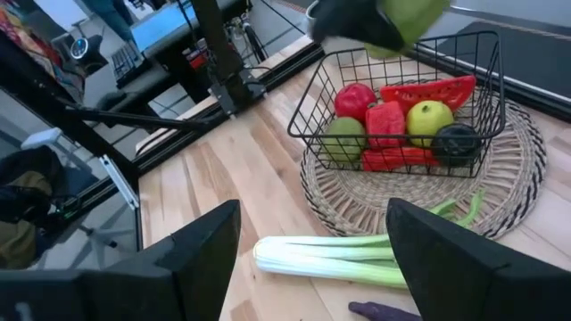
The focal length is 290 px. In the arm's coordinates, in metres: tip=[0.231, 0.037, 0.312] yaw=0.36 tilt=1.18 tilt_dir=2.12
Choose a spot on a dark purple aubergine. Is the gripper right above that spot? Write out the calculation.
Dark purple aubergine: pixel (373, 308)
Spot straight below the gripper: below the picture
Gap right in the picture ≈ -0.033 m
Gap up in the picture ≈ 0.060 m
Picture right, in the arm's axes = (cos(yaw), sin(yaw)) = (cos(0.36), sin(0.36)) = (0.936, 0.352)
Picture up, in the arm's axes = (-sin(yaw), cos(yaw)) = (-0.352, 0.936)
Move = gap right × picture right + gap up × picture up = -0.033 × (0.936, 0.352) + 0.060 × (-0.352, 0.936) = (-0.052, 0.045) m
Goal = tip + move = (0.231, 0.037) + (-0.052, 0.045) = (0.179, 0.082) m
Length of the move = √((-0.052)² + 0.045²) = 0.069 m
Lined up (within 0.02 m)? 0.069 ≥ 0.02, so no
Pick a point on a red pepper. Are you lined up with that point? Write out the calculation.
Red pepper: pixel (387, 160)
Spot straight below the gripper: below the picture
Gap right in the picture ≈ 0.038 m
Gap up in the picture ≈ 0.270 m
Picture right, in the arm's axes = (cos(yaw), sin(yaw)) = (cos(0.36), sin(0.36)) = (0.936, 0.352)
Picture up, in the arm's axes = (-sin(yaw), cos(yaw)) = (-0.352, 0.936)
Move = gap right × picture right + gap up × picture up = 0.038 × (0.936, 0.352) + 0.270 × (-0.352, 0.936) = (-0.059, 0.266) m
Goal = tip + move = (0.231, 0.037) + (-0.059, 0.266) = (0.172, 0.303) m
Length of the move = √((-0.059)² + 0.266²) = 0.272 m
Lined up (within 0.02 m)? 0.272 ≥ 0.02, so no
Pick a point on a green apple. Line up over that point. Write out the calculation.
Green apple: pixel (342, 147)
Spot straight below the gripper: below the picture
Gap right in the picture ≈ -0.025 m
Gap up in the picture ≈ 0.301 m
Picture right, in the arm's axes = (cos(yaw), sin(yaw)) = (cos(0.36), sin(0.36)) = (0.936, 0.352)
Picture up, in the arm's axes = (-sin(yaw), cos(yaw)) = (-0.352, 0.936)
Move = gap right × picture right + gap up × picture up = -0.025 × (0.936, 0.352) + 0.301 × (-0.352, 0.936) = (-0.129, 0.273) m
Goal = tip + move = (0.231, 0.037) + (-0.129, 0.273) = (0.102, 0.310) m
Length of the move = √((-0.129)² + 0.273²) = 0.302 m
Lined up before the move (within 0.02 m)? 0.302 ≥ 0.02, so no
